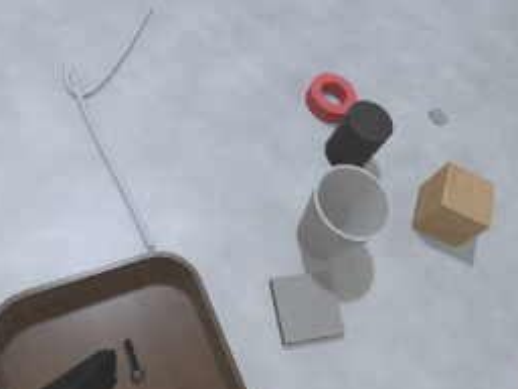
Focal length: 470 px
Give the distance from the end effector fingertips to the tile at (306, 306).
Around 30.3 cm
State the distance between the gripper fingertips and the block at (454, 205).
Around 38.1 cm
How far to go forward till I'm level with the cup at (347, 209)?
Around 34.0 cm
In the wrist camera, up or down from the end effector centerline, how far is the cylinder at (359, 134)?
7.8 cm up
